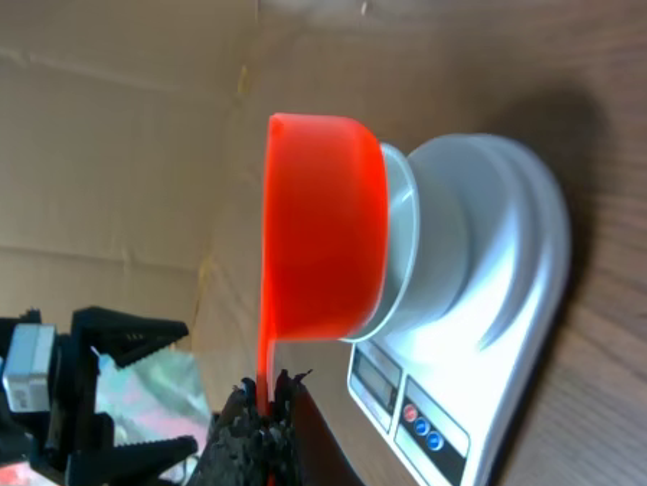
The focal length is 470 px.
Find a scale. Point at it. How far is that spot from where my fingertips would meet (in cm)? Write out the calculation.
Where the fingertips would meet: pixel (255, 429), depth ≈ 9.5 cm
Scale: pixel (438, 374), depth ≈ 29.1 cm
Forward = object depth - fingertip depth = 29.1 - 9.5 = 19.6 cm
Right of the fingertips ≈ 11.4 cm
Down from the fingertips ≈ 3.8 cm
Distance = sqrt(forward^2 + right^2 + down^2) = sqrt(19.6^2 + 11.4^2 + 3.8^2) = 23.0 cm
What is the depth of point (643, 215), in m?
0.210
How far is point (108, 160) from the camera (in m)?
0.992
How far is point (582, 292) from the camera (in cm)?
23.2
